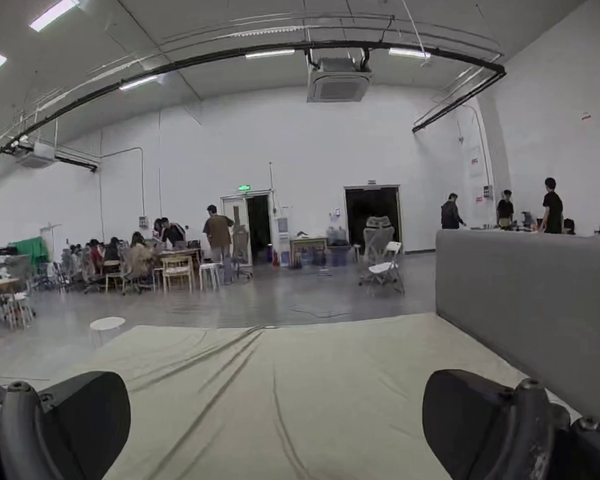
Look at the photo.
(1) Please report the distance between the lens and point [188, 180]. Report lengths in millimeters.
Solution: 7150 mm
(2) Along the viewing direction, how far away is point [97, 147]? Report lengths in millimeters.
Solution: 6977 mm
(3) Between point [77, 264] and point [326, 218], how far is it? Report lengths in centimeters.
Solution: 668.3 cm
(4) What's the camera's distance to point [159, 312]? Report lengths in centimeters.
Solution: 344.5 cm
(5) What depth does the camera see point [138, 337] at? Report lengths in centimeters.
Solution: 130.6 cm
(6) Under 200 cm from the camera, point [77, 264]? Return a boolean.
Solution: false
